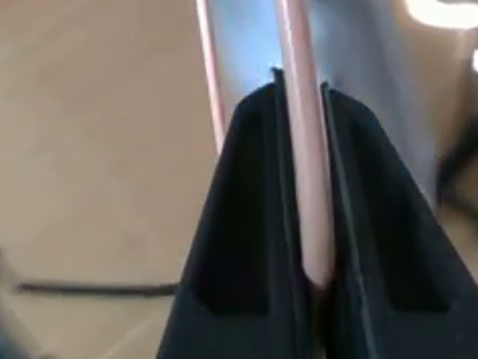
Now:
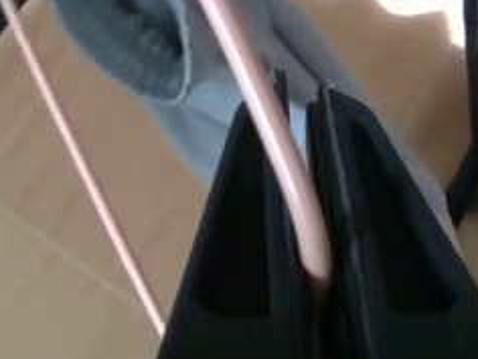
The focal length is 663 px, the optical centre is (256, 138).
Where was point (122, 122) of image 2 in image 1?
[156, 37]
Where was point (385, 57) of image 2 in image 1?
[407, 55]
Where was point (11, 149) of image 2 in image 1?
[50, 29]
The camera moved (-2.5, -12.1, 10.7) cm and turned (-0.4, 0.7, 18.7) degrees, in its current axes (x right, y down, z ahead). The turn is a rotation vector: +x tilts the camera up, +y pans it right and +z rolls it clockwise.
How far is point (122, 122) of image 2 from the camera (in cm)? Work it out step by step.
In image 1: (156, 37)
Lens distortion: small
With the camera's turn undone = (156, 37) rotated by (0.4, -0.7, -18.7) degrees = (120, 71)
Disparity in y = 71 - 122 = -51 px
Pixels from centre = 71 - 138 = -67 px
Depth = (focal length * move down - pixels from centre * move ahead) / disparity = (663 * (-12.1) - (-67) * 10.7) / (-51) = (-8022.3 - (-716.9)) / (-51) = -7305.4 / (-51) = 143.2 cm
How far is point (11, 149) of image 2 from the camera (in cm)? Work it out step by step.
In image 1: (50, 29)
Lens distortion: small
With the camera's turn undone = (50, 29) rotated by (0.4, -0.7, -18.7) degrees = (16, 97)
Disparity in y = 97 - 149 = -52 px
Pixels from centre = 97 - 138 = -41 px
Depth = (focal length * move down - pixels from centre * move ahead) / disparity = (663 * (-12.1) - (-41) * 10.7) / (-52) = (-8022.3 - (-438.7)) / (-52) = -7583.6 / (-52) = 145.8 cm
